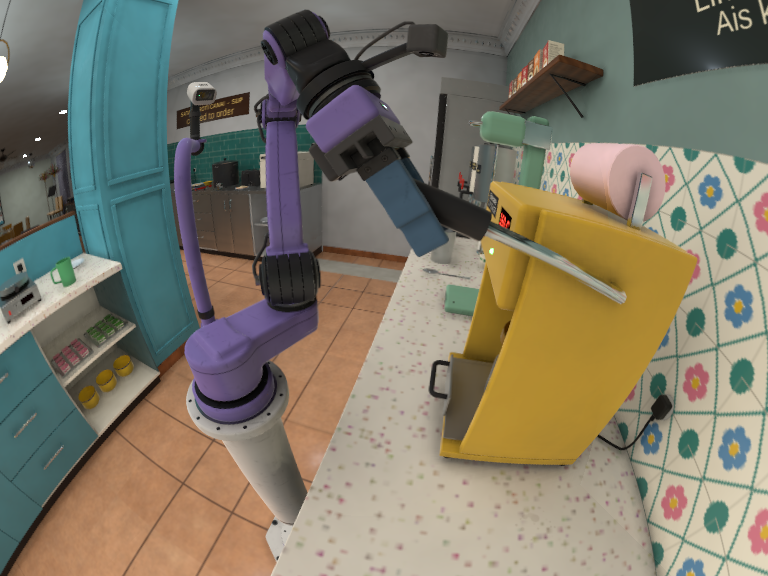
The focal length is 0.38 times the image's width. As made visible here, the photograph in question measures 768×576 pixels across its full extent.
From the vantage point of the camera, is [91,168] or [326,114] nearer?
[326,114]

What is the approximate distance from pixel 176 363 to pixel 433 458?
1940 millimetres

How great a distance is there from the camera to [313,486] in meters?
0.375

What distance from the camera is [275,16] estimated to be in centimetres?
167.1

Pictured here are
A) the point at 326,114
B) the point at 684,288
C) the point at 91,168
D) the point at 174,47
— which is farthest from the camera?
the point at 174,47

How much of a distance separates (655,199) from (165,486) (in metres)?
1.854

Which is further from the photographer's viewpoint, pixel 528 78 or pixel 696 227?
pixel 528 78

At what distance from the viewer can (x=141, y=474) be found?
0.874 metres

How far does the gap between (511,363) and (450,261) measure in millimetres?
930

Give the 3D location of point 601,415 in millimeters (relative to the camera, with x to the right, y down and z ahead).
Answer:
(327, 192, 322)

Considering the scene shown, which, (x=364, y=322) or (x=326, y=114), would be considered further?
(x=364, y=322)

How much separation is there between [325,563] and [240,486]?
3.528 ft

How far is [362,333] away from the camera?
7.005 ft

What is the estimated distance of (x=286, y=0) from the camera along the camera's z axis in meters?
1.407

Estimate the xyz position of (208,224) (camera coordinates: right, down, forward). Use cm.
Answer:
(-212.9, -77.0, 302.9)

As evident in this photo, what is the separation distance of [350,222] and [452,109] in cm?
174.8

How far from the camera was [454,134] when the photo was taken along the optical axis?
2070 mm

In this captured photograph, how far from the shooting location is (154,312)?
1.417 metres

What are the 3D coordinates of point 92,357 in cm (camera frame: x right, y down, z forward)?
(-149.6, 35.7, 92.2)

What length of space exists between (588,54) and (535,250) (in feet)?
3.665

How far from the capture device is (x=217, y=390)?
1.017 ft

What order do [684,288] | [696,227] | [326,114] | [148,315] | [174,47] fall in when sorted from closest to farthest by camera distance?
[326,114], [684,288], [696,227], [148,315], [174,47]

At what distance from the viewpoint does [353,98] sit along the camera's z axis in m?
0.163
